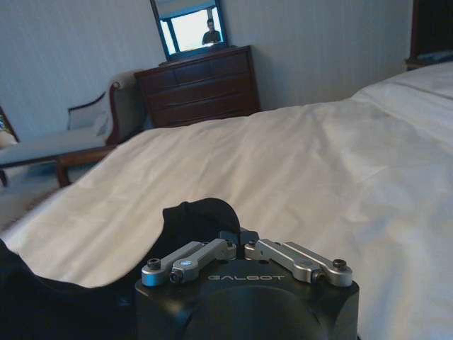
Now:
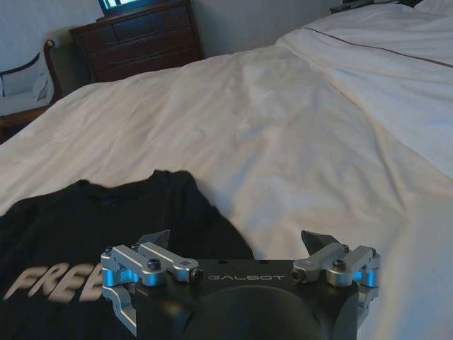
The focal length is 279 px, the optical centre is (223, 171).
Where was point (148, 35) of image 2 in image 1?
[206, 80]
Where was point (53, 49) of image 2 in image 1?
[117, 90]
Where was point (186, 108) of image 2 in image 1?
[266, 174]
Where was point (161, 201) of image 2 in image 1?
out of view
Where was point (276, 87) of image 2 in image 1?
[385, 159]
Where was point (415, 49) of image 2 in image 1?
out of view
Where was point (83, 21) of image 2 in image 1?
[146, 65]
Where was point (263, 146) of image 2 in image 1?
[401, 258]
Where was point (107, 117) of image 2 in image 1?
[172, 174]
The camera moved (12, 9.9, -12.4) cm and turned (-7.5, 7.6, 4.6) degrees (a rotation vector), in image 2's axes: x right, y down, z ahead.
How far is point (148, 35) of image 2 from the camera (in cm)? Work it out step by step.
Same point in image 1: (206, 80)
Lens distortion: small
Corrected for the turn = (206, 80) rotated by (7.5, -7.6, -4.6) degrees = (157, 39)
Shift in x = 157 - 148 = 9 px, too small to triangulate
Depth by eye ≈ 259.0 cm
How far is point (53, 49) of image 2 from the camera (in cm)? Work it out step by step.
Same point in image 1: (117, 90)
Lens distortion: small
Corrected for the turn = (117, 90) rotated by (7.5, -7.6, -4.6) degrees = (57, 53)
Shift in x = 57 - 53 = 4 px, too small to triangulate
Depth by eye ≈ 242.9 cm
